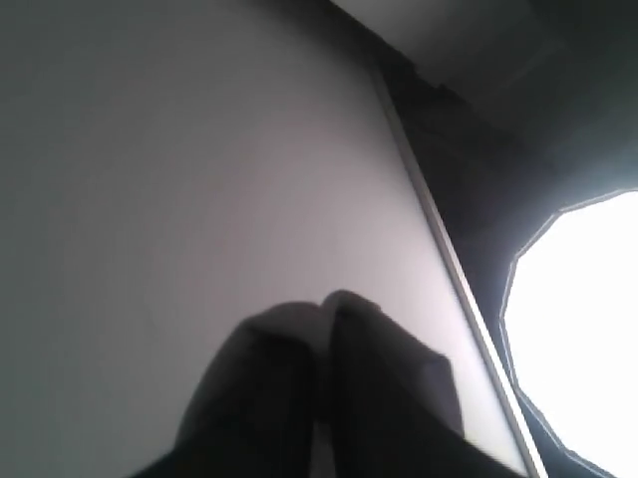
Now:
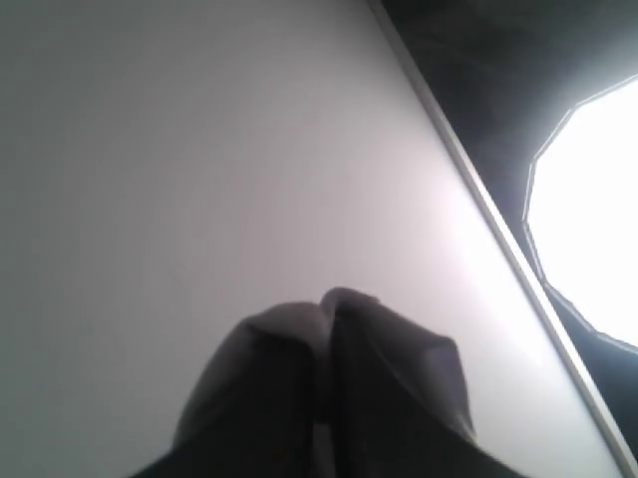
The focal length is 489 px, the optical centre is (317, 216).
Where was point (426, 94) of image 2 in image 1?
[420, 181]
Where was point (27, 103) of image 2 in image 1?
[42, 122]
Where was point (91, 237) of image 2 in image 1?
[76, 262]
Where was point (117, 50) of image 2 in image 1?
[138, 90]
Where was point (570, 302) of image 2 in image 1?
[541, 412]
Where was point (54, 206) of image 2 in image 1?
[46, 226]
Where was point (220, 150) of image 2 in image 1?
[219, 199]
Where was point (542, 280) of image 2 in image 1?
[514, 385]
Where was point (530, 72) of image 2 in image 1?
[517, 178]
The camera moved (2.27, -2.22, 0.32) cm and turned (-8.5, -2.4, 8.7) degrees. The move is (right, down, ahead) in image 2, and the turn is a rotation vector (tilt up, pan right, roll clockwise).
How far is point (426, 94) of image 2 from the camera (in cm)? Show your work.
In image 1: (420, 181)
Lens distortion: small
Without the rotation = (420, 181) rotated by (8.5, 2.4, -8.7) degrees = (432, 89)
Disparity in x = 432 - 426 = 6 px, too small to triangulate
Depth ~ 175.6 cm
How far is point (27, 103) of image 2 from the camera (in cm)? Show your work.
In image 1: (42, 122)
Lens distortion: small
Without the rotation = (42, 122) rotated by (8.5, 2.4, -8.7) degrees = (43, 90)
Disparity in x = 43 - 27 = 16 px
Pixels from centre = 43 - 317 = -274 px
Depth = (focal length * move right - pixels from centre * move ahead) / disparity = (489 * 2.27 - (-274) * 0.32) / 16 = (1110.03 - (-87.68)) / 16 = 1197.71 / 16 = 74.9 cm
